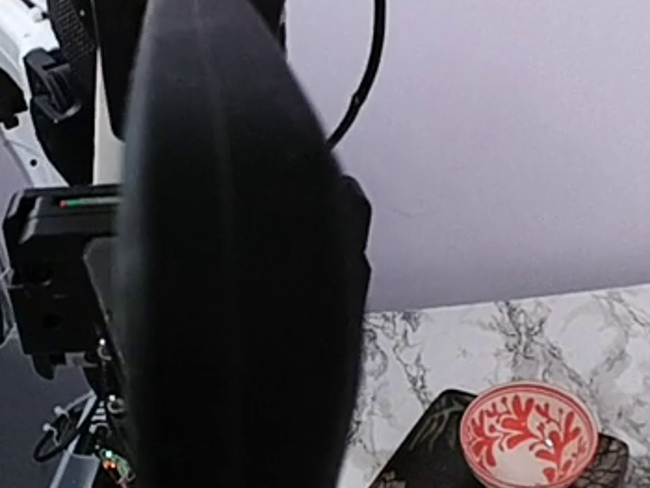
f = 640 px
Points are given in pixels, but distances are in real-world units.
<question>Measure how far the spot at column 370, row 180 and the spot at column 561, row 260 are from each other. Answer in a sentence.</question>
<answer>The spot at column 561, row 260 lies at a distance from the spot at column 370, row 180 of about 27 centimetres.</answer>
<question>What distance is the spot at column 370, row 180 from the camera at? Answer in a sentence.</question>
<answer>From where the picture was taken, the spot at column 370, row 180 is about 74 centimetres away.</answer>
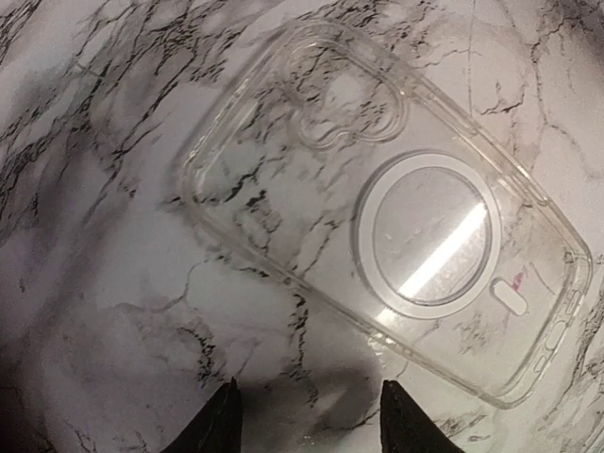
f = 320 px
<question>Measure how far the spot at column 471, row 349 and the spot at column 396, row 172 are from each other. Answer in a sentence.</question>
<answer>The spot at column 396, row 172 lies at a distance from the spot at column 471, row 349 of about 7 centimetres.</answer>
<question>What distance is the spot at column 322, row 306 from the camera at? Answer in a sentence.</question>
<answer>From where the picture was taken, the spot at column 322, row 306 is about 10 centimetres away.</answer>
